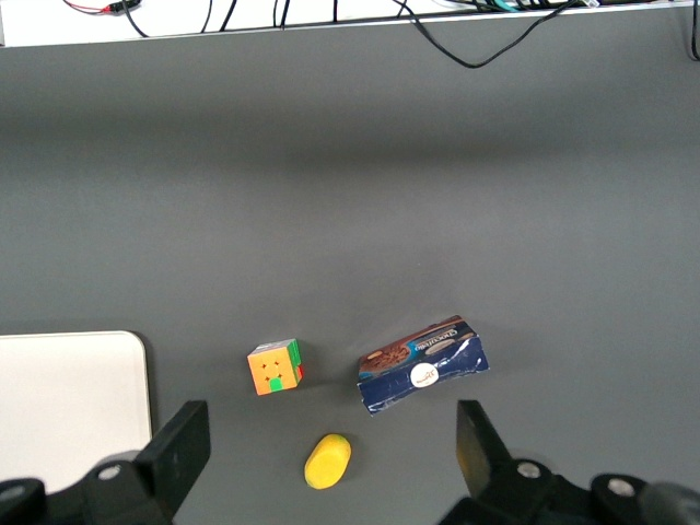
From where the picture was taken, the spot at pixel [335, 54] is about 604 mm away.
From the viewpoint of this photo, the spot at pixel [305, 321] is 624 mm away.
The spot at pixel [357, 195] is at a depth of 614 mm.
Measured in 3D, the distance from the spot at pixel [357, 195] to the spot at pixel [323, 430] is 344 mm.
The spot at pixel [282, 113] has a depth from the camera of 611 mm.
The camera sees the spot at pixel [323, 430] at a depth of 632 mm.
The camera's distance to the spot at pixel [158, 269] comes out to 627 mm.
